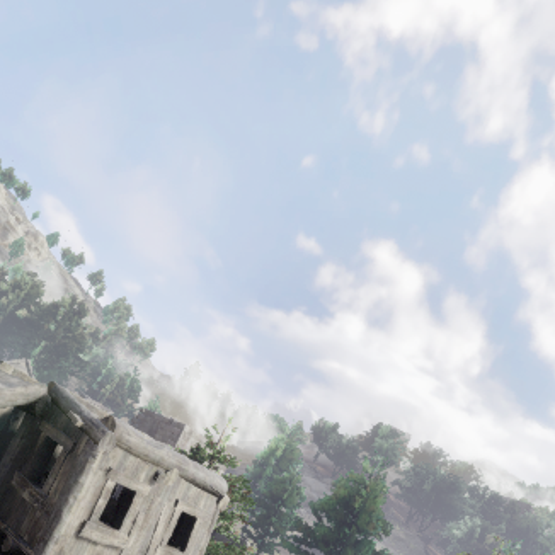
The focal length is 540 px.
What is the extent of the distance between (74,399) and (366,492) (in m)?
23.0

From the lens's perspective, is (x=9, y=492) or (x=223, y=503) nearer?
(x=9, y=492)

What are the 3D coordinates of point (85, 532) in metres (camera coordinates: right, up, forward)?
(-3.77, -5.07, 9.69)

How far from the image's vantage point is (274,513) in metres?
36.8

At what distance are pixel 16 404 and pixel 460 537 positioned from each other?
81535 millimetres

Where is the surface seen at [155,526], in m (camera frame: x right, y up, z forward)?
(-2.74, -5.69, 11.34)

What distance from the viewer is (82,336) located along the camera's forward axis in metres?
64.7

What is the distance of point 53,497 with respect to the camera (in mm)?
9699

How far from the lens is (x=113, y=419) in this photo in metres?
10.4

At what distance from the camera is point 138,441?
10.8 meters

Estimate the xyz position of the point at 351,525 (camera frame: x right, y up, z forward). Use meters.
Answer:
(3.97, -13.68, 29.01)

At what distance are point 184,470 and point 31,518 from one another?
3589 mm

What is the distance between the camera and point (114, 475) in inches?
404

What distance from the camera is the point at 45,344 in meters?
62.2

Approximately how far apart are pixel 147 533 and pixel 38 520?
2.61m

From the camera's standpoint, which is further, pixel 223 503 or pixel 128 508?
pixel 223 503

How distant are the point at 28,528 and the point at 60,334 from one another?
53.4m

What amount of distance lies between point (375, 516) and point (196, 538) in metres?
17.8

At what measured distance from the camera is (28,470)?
1042 centimetres

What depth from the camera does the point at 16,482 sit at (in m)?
10.3
